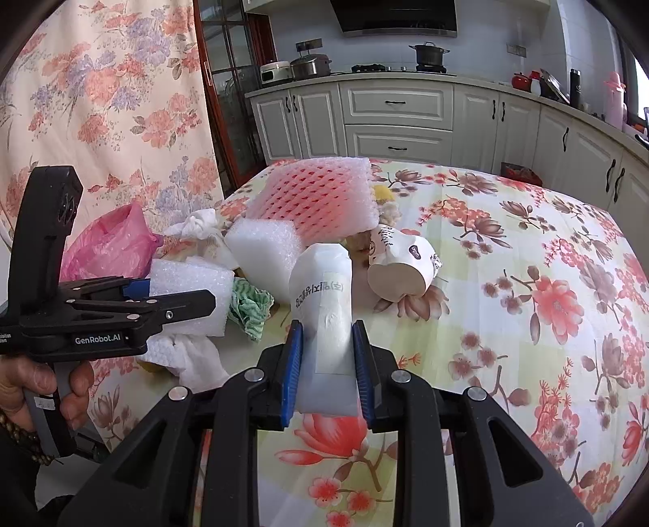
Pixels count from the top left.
- What distance is there between the table seen at (527, 324) and the white paper packet seen at (325, 300)? No need to be exact. Reply in plain English.
- It comes to 8 inches.
- Which has the lower depth value, the table seen at (527, 324) or the white paper packet seen at (325, 300)? Reply in plain English.
- the white paper packet
- Along the camera's optical axis, how much farther is pixel (187, 126) than pixel (112, 251)? No need to be exact. Reply in plain English.
- Estimated 12 inches.
- Distance of pixel (112, 251) relative to pixel (390, 458)? No need to be exact. Reply in plain English.
- Approximately 16 inches.
